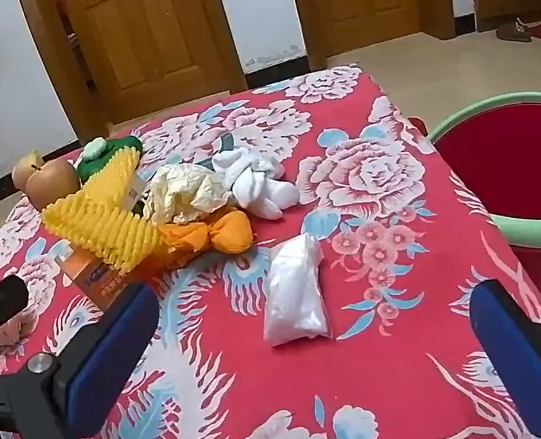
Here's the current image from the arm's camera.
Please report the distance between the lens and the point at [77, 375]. About 0.072 m from the camera.
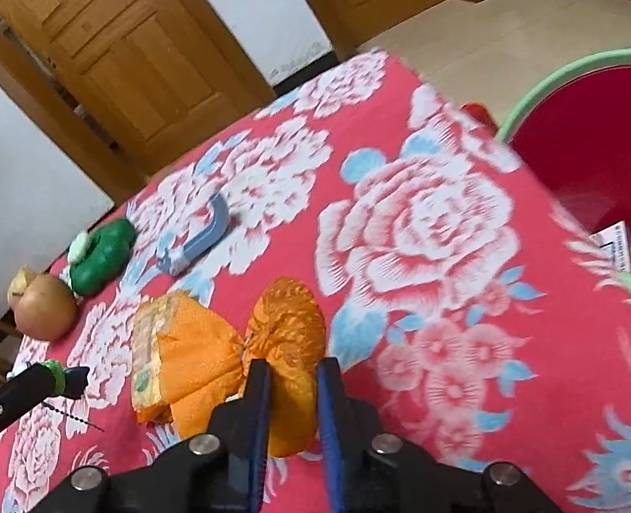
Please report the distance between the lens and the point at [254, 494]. About 0.068 m from the camera.
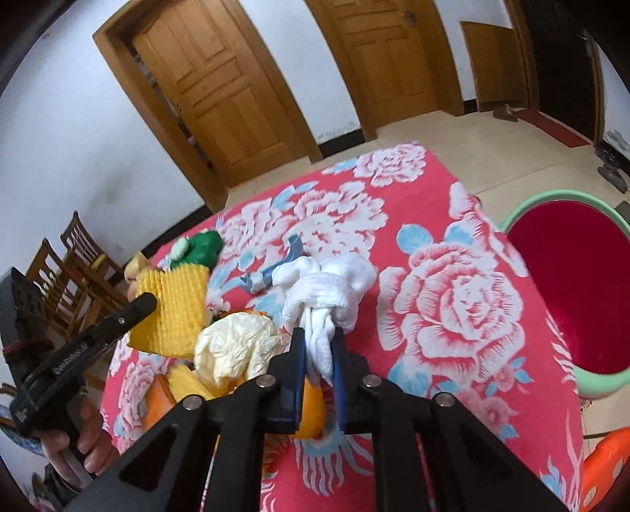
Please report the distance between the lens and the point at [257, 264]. About 0.266 m from the camera.
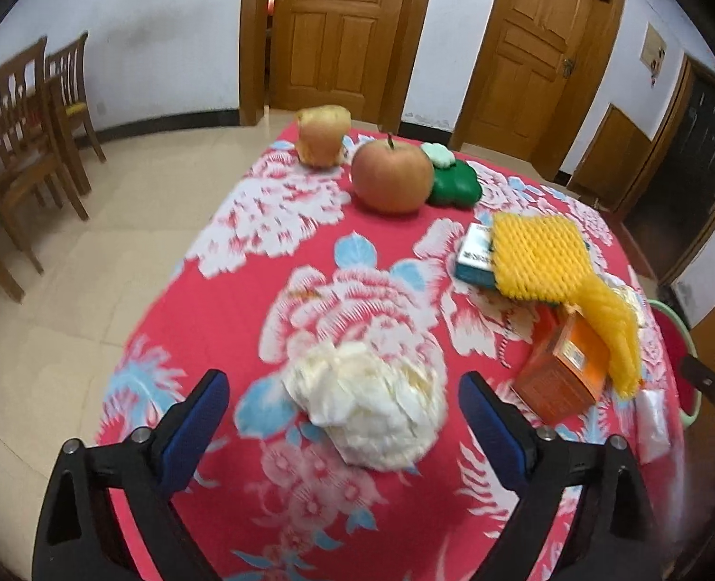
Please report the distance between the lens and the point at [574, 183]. About 1.829 m from the camera.
